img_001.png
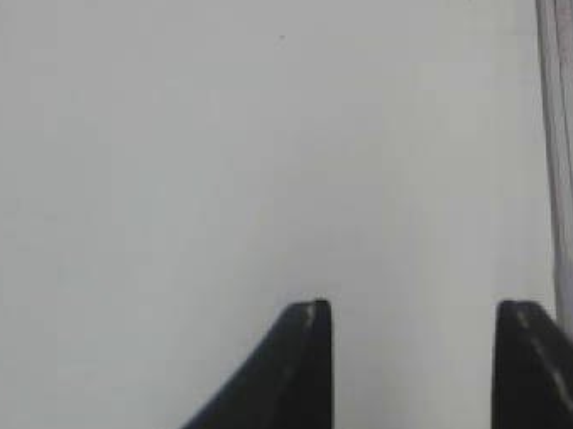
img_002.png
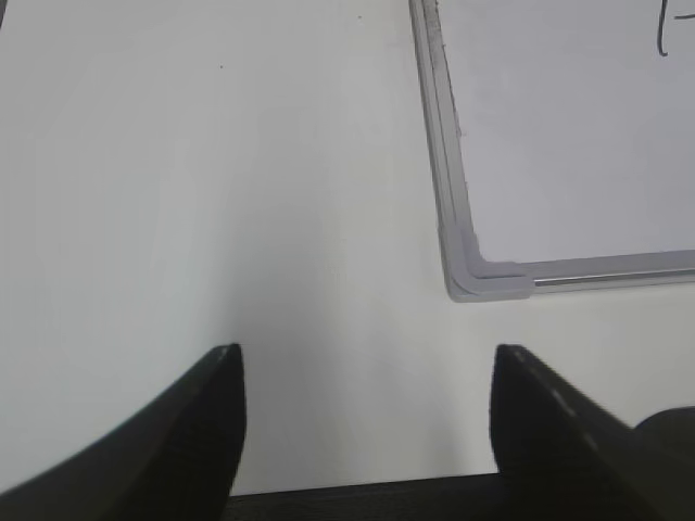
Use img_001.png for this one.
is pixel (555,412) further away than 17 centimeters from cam No
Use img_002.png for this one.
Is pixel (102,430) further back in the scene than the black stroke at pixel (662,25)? No
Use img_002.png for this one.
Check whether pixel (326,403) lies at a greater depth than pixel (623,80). No
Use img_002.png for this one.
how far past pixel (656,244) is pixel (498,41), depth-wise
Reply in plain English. Taking pixel (656,244) as the reference, pixel (498,41) is farther away by 7.2 centimeters.
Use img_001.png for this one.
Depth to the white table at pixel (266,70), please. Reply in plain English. The distance between the lens and the white table at pixel (266,70) is 47.7 centimeters.
